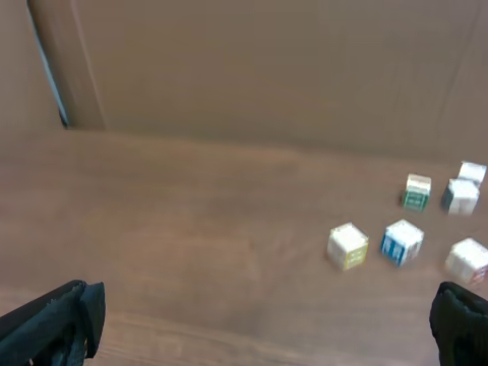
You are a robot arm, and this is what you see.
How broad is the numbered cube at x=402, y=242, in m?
Around 0.04 meters across.
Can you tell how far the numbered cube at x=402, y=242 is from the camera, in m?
Somewhere near 0.36 meters.
